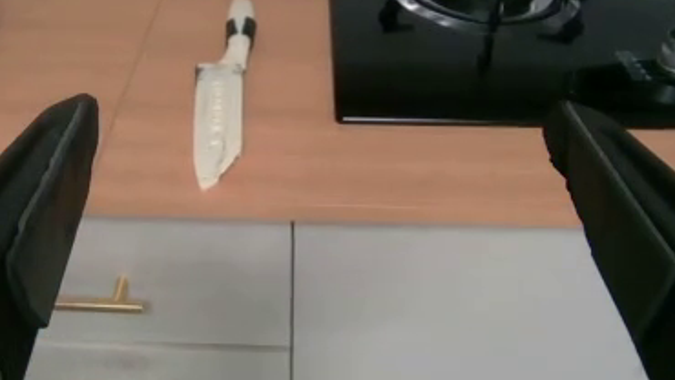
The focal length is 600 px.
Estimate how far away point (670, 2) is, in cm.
64.1
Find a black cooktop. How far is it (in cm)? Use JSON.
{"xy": [436, 66], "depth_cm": 55.6}
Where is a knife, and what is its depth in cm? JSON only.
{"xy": [218, 75], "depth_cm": 53.4}
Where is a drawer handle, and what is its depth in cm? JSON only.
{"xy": [115, 304], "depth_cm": 53.4}
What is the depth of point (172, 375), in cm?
66.9
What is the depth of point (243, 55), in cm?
55.6
